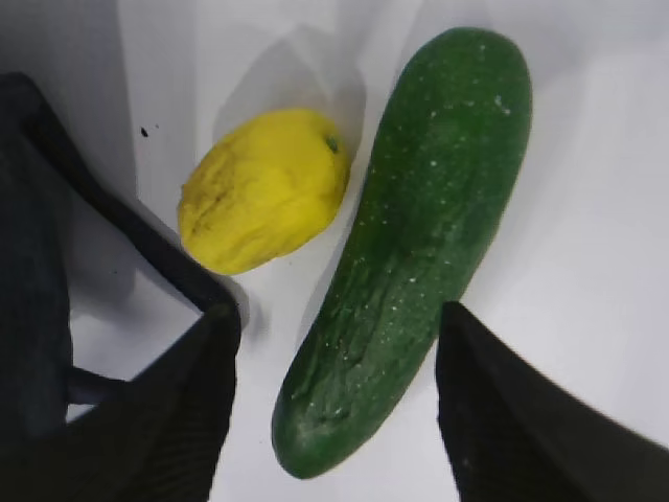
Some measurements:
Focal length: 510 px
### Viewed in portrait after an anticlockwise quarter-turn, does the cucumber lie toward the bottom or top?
top

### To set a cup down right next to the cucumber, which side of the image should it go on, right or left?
right

